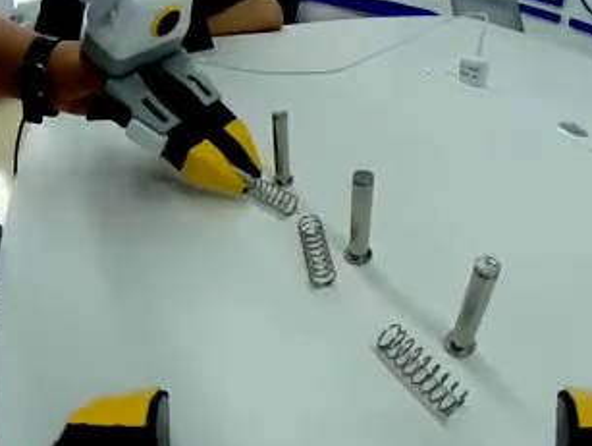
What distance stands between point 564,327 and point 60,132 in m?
0.54

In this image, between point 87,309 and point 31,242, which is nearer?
point 87,309

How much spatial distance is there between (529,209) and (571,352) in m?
0.14

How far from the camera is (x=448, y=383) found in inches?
6.76

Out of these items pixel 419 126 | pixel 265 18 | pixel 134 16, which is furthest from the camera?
pixel 265 18

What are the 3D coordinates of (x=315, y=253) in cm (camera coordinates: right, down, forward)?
(1.1, 1.9, 24.5)

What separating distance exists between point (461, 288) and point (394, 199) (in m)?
0.10

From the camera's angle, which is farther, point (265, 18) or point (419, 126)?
point (265, 18)

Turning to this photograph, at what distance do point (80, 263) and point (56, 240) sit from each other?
4.2cm

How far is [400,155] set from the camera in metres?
0.35

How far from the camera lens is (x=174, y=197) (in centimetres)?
30.8

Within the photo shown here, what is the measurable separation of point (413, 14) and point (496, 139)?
2870 millimetres

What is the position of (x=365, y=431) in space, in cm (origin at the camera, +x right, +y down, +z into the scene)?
(2.7, 9.0, 15.7)

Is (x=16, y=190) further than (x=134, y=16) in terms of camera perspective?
Yes

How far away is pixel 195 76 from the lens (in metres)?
0.31

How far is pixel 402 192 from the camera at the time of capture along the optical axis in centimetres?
30.1

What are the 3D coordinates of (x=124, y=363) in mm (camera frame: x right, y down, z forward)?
(-90, 72, 188)

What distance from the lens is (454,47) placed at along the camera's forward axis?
2.333ft

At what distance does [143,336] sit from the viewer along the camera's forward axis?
20.2cm

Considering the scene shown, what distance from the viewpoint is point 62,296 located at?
0.23 metres

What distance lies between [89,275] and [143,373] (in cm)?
9.1

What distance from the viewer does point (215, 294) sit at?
226mm

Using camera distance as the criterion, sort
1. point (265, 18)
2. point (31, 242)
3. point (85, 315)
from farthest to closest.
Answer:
point (265, 18)
point (31, 242)
point (85, 315)
